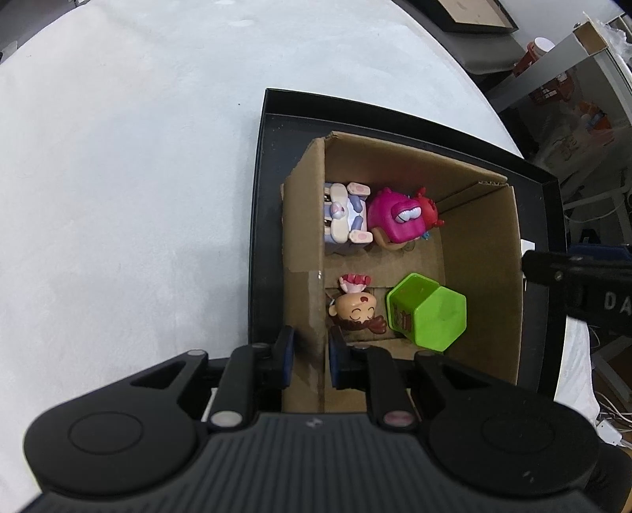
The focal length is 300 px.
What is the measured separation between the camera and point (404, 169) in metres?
0.175

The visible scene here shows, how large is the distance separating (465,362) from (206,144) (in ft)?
0.962

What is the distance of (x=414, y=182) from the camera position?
19.1 cm

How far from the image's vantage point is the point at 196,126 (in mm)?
229

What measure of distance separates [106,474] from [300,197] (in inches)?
5.83

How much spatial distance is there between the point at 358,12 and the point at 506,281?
391 millimetres

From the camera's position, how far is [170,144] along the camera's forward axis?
22.1 cm

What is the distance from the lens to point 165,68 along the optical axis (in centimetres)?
22.7

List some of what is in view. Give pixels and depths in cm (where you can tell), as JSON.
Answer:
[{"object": "magenta monster toy", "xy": [399, 219], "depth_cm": 18.1}, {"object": "purple-white block toy", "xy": [343, 213], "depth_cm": 19.3}, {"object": "cardboard box", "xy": [301, 236], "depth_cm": 15.4}, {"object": "black tray", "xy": [257, 220]}, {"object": "white table", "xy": [118, 177], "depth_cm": 20.6}, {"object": "green hexagonal cup", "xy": [428, 311], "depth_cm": 19.3}]

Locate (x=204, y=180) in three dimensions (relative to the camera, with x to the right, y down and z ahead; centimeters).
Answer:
(-9.0, -6.8, 22.5)

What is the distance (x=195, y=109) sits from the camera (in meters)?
0.230

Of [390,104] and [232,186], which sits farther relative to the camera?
[390,104]

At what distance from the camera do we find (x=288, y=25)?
26.9cm

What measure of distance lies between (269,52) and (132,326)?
0.303 m

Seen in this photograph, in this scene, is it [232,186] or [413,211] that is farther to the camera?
[232,186]

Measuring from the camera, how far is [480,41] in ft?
1.333

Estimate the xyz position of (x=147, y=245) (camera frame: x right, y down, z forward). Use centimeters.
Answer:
(-13.0, -1.3, 20.6)

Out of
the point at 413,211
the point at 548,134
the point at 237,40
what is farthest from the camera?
the point at 548,134
